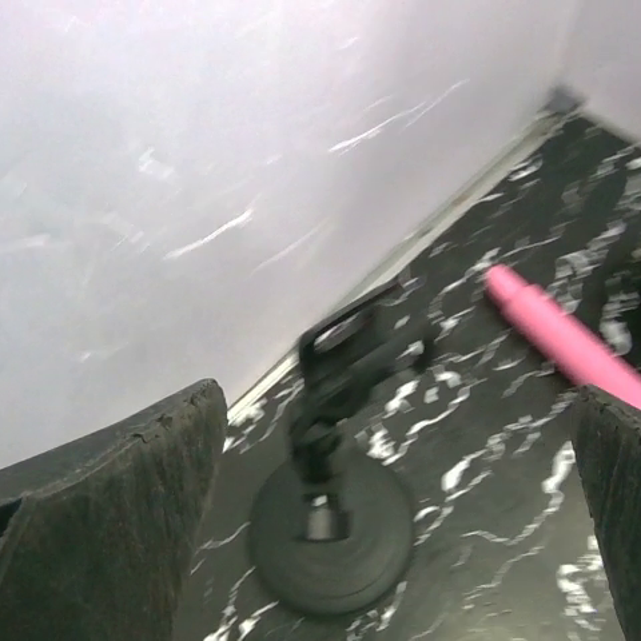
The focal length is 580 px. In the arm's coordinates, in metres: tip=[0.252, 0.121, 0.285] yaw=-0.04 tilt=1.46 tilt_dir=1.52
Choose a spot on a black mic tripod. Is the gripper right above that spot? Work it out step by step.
Black mic tripod: at (331, 533)
Where the gripper would land: (370, 575)
Offset right in the image: about -0.021 m
Offset up in the image: about -0.003 m
Image right, in the arm's axes = (cos(yaw), sin(yaw)) = (cos(-0.04), sin(-0.04)) = (0.999, -0.040)
Image up, in the arm's axes = (-sin(yaw), cos(yaw)) = (0.040, 0.999)
Move = offset right * image right + offset up * image up = -0.021 * (0.999, -0.040) + (-0.003) * (0.040, 0.999) = (-0.021, -0.002) m
New position = tip + move = (0.252, 0.121) + (-0.021, -0.002) = (0.231, 0.119) m
Distance to move = sqrt((-0.021)^2 + (-0.002)^2) = 0.021 m
Lined up (within 0.02 m)? 0.021 >= 0.02, so no
